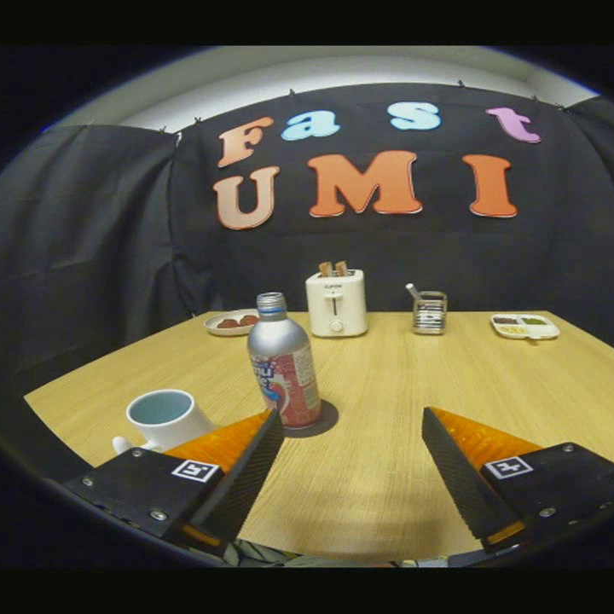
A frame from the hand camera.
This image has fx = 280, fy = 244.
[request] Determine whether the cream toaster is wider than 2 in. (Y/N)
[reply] Y
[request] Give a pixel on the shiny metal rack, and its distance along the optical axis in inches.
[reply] (x=429, y=312), 25 in
